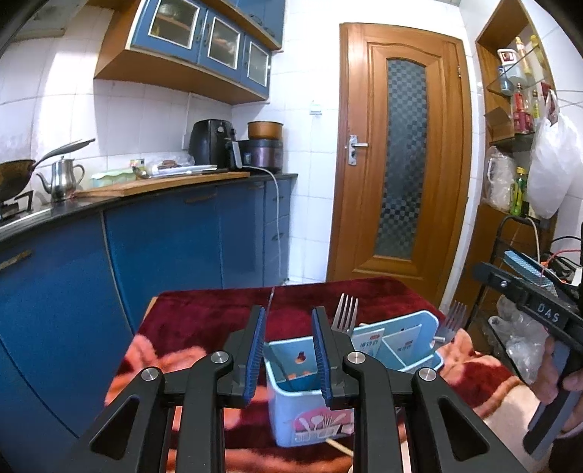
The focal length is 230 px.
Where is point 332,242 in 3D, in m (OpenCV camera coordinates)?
(0.261, 0.038, 1.497)

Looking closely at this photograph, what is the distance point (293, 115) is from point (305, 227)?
30.44 inches

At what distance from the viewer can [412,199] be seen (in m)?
1.265

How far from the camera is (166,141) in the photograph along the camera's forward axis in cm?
106.6

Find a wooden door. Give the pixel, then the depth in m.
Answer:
(402, 163), 1.224 m

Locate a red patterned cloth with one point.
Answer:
(204, 319)

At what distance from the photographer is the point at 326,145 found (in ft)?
4.598

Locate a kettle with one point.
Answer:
(62, 178)

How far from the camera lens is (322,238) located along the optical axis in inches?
62.29

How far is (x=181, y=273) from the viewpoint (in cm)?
71.1

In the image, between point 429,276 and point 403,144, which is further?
point 429,276

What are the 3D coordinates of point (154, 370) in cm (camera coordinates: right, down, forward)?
(-4.8, 4.6, 6.1)

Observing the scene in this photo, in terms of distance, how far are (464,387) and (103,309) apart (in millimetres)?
753

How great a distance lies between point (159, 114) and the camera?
969 millimetres

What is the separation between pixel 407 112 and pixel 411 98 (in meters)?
0.103

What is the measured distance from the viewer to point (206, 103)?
1273 millimetres

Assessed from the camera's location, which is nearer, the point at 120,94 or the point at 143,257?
the point at 143,257

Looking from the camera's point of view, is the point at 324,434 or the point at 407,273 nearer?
the point at 324,434

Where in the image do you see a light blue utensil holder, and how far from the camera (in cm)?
[315, 413], 14.4 cm

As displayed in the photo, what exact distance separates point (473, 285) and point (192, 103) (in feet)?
6.316

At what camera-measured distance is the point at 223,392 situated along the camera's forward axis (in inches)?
2.35
